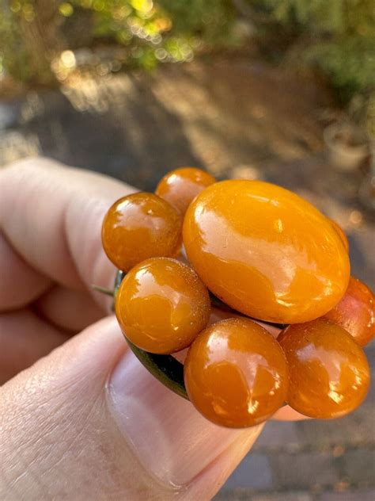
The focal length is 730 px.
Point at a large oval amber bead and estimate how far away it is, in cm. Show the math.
Position in the image: (265, 251)
Endpoints: (189, 207), (341, 296)
Size in pixels = √((341 - 189)² + (296 - 207)²) = 176 px
Real size ≈ 2.1 cm
Depth = focal length × real size / size in pixels = 730 × 2.1 / 176 = 8.7 cm
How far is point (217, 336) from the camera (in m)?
0.09
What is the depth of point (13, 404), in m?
0.11
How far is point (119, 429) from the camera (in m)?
0.11
